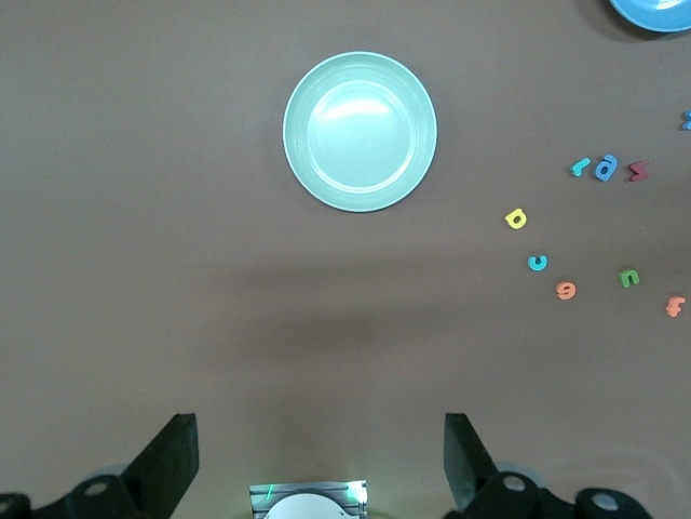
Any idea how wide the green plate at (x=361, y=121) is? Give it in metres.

0.197m

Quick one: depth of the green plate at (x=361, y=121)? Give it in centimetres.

55.1cm

